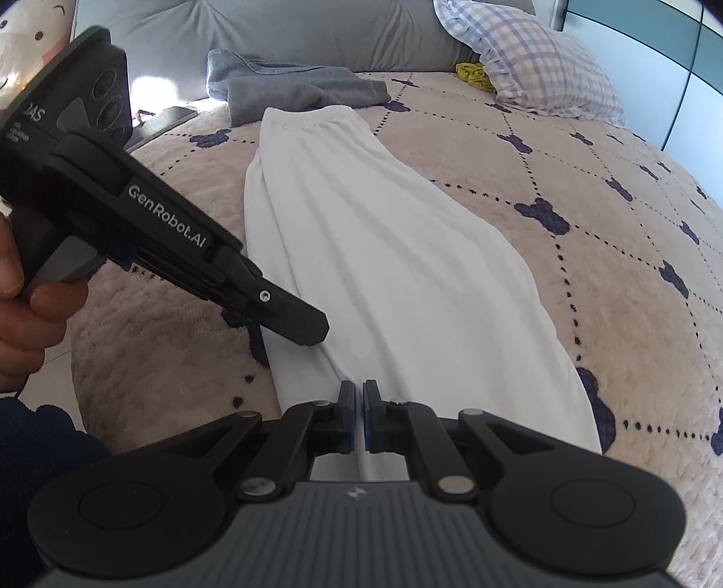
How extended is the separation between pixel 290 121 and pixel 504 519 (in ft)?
1.32

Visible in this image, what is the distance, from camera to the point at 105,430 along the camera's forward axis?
0.14m

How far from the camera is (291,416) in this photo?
9.0cm

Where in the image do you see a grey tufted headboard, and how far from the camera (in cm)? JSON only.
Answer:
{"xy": [253, 27], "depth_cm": 45.2}

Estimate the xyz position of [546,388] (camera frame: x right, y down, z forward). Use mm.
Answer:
(106, 45, 161)

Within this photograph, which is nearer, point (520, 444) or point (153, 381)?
point (520, 444)

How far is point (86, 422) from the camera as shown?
14.6 centimetres

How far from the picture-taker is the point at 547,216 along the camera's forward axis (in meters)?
0.31

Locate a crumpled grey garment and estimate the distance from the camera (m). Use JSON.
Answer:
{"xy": [289, 86], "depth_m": 0.417}

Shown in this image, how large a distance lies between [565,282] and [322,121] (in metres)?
0.31

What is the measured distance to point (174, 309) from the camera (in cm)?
20.0

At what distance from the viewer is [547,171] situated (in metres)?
0.40

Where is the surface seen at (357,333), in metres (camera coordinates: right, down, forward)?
(0.000, 0.015, 0.194)

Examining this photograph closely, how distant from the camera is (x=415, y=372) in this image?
0.547ft

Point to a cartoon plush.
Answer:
[32,40]

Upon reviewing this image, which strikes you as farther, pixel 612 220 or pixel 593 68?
pixel 593 68

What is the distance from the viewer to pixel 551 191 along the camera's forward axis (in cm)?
35.4

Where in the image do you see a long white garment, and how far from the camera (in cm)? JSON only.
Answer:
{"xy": [384, 253], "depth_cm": 23.3}

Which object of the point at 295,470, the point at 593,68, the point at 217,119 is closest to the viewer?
the point at 295,470

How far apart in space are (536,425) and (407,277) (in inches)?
4.85

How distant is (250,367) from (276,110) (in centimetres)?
30.6

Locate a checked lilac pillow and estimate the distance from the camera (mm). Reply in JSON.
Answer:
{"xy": [542, 68], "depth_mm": 561}

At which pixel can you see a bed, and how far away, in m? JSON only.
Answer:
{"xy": [609, 281], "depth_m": 0.255}
